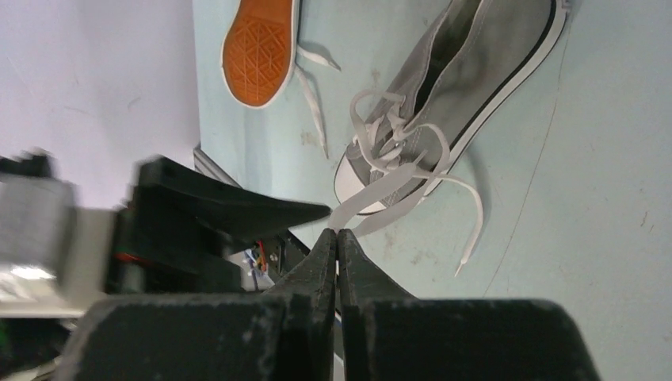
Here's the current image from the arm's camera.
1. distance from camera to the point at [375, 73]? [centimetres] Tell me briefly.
The point at [375, 73] lies at roughly 34.1 centimetres from the camera.
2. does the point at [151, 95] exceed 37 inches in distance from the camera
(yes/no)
no
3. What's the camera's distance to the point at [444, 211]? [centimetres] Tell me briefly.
From where the picture was taken, the point at [444, 211] is about 31.5 centimetres away.
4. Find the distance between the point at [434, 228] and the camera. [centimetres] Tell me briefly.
From where the picture was taken, the point at [434, 228] is about 32.8 centimetres away.
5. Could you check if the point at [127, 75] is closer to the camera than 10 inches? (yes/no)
no
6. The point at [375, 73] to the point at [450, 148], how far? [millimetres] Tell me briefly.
The straight-line distance between the point at [375, 73] and the point at [450, 148] is 123 millimetres.
